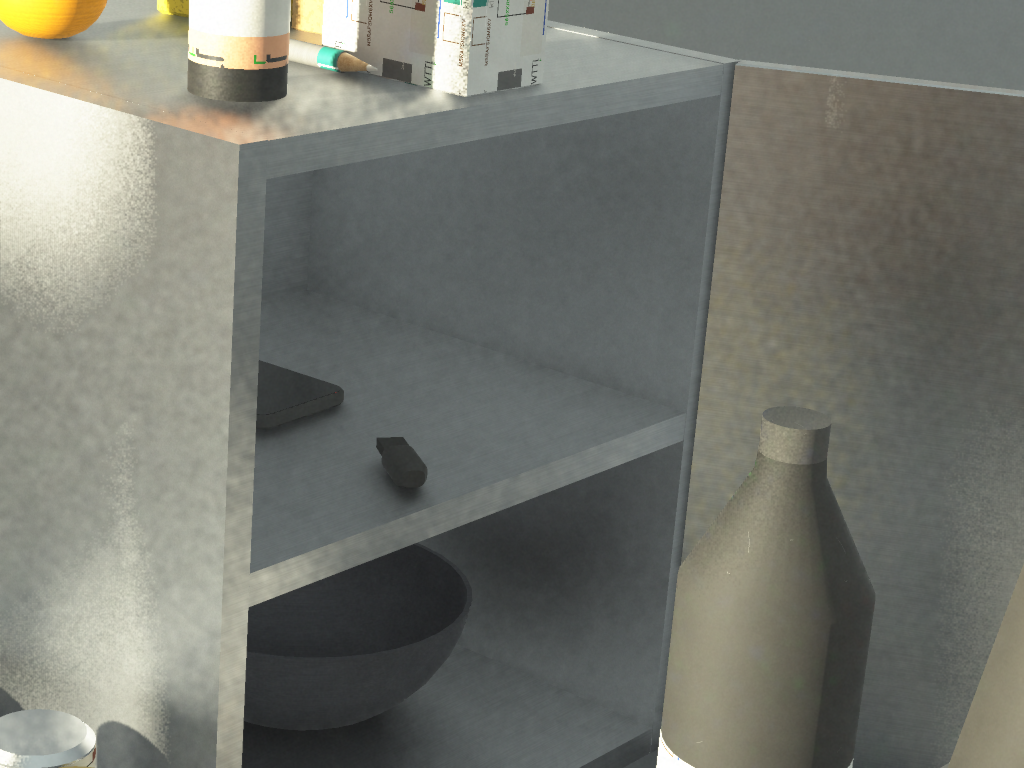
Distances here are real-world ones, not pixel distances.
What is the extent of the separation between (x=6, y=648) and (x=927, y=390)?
1.685 ft

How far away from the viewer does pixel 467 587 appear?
1318 mm

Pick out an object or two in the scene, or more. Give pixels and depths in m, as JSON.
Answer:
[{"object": "bottle", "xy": [771, 618], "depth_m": 0.952}]

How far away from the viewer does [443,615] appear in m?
1.341

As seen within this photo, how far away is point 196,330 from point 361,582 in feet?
1.477

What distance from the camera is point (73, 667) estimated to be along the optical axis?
42.16 inches

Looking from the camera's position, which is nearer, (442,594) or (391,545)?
(391,545)

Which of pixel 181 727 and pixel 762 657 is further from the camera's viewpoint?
pixel 181 727

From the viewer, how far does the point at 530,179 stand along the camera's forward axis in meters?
1.296

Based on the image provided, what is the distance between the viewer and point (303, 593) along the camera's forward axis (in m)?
1.390

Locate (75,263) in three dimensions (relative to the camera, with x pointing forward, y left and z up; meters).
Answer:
(1.008, 0.197, 0.054)

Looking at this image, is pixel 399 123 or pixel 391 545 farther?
pixel 391 545

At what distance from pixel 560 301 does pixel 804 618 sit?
390 mm

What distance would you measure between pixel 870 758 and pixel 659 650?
13.9cm

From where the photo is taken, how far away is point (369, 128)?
38.84 inches

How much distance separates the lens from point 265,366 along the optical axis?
1.253 m

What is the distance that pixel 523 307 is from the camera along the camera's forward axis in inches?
51.92

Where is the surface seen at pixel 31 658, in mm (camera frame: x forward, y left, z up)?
(1091, 235, -134)
